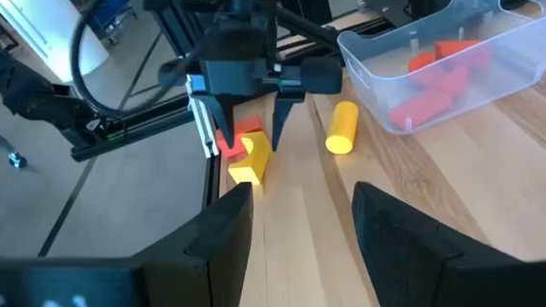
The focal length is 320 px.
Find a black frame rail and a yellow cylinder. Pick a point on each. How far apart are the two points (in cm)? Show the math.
Black frame rail: at (144, 121), depth ≈ 54.2 cm
Yellow cylinder: at (341, 126), depth ≈ 35.4 cm
Offset across the image ≈ 30.0 cm
Depth offset = 54.2 − 35.4 = 18.8 cm
Straight-line distance = √(offset across the image² + depth offset²) = √(30.0² + 18.8²) = 35.4 cm
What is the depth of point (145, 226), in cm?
160.3
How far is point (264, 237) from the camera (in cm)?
31.1
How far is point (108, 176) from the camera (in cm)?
206.2
